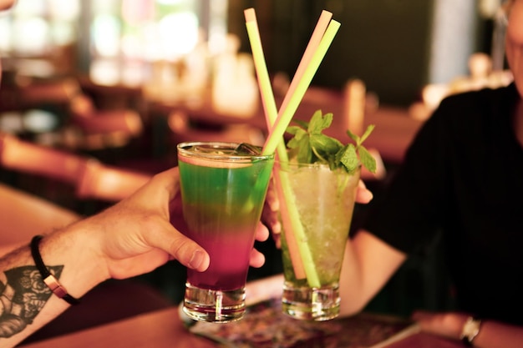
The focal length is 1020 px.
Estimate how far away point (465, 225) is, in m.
1.16
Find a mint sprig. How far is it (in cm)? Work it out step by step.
Position in the image: (328, 146)
Edges: (287, 132), (375, 159)
Size in the image = √((375 - 287)² + (159 - 132)²) = 92 px
Real size ≈ 7.8 cm
Distance = focal length · real size / size in the image = 1020 · 7.8 / 92 = 86.5 cm
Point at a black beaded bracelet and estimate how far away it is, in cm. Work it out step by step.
Position in the image: (48, 274)
Edges: (31, 239), (69, 304)
Size in the image = √((69 - 31)² + (304 - 239)²) = 75 px
Real size ≈ 6.7 cm
Distance = focal length · real size / size in the image = 1020 · 6.7 / 75 = 91.1 cm
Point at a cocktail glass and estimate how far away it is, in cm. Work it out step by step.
Position in the image: (220, 222)
Edges: (215, 320), (225, 143)
Size in the image = √((225 - 215)² + (320 - 143)²) = 177 px
Real size ≈ 14.3 cm
Distance = focal length · real size / size in the image = 1020 · 14.3 / 177 = 82.4 cm
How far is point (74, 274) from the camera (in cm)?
92.2
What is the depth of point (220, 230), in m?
0.82
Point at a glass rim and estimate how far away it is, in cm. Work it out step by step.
Position in the image: (220, 156)
Edges: (176, 147), (273, 158)
Size in the image = √((273 - 176)² + (158 - 147)²) = 98 px
Real size ≈ 7.9 cm
Distance = focal length · real size / size in the image = 1020 · 7.9 / 98 = 82.2 cm
